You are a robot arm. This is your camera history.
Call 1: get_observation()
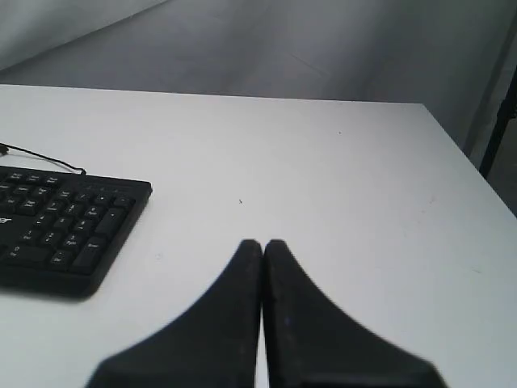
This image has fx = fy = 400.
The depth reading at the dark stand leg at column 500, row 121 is 88.1 cm.
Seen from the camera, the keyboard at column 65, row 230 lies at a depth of 34.3 cm.
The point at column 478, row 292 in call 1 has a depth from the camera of 33.8 cm.
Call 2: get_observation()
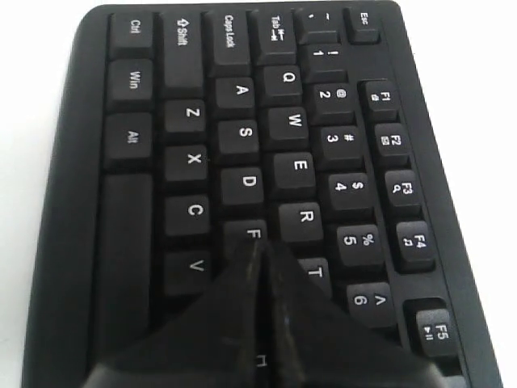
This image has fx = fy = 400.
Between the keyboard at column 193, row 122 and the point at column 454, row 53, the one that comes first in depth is the keyboard at column 193, row 122.
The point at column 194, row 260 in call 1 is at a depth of 34.9 cm.
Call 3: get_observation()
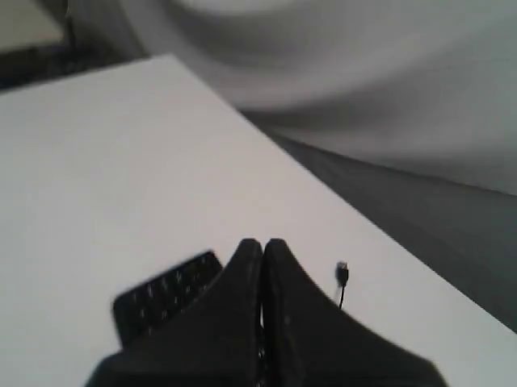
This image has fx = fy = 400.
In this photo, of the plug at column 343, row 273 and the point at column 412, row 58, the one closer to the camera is the plug at column 343, row 273.
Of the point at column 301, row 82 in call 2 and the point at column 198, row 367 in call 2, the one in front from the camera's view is the point at column 198, row 367 in call 2.
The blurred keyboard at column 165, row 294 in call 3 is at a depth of 50.1 cm.
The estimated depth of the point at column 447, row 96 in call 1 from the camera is 92.4 cm.
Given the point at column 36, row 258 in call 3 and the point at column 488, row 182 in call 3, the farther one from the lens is the point at column 488, row 182 in call 3.
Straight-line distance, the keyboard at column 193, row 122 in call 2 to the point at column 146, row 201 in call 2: 3.4 cm.
